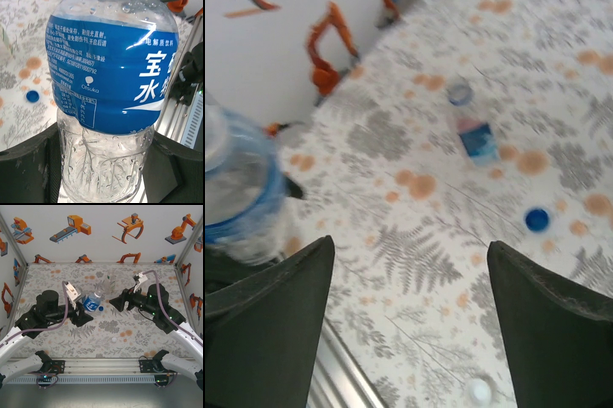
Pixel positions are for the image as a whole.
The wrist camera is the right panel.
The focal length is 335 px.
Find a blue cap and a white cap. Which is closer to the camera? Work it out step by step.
Blue cap: at (536, 219), depth ≈ 44.1 cm
White cap: at (480, 388), depth ≈ 39.0 cm
Depths: 39.0 < 44.1
Closer: white cap
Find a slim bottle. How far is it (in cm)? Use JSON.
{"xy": [472, 132], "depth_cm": 41.9}
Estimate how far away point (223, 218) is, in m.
0.15
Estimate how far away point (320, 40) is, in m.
0.75
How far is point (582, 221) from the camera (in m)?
0.42
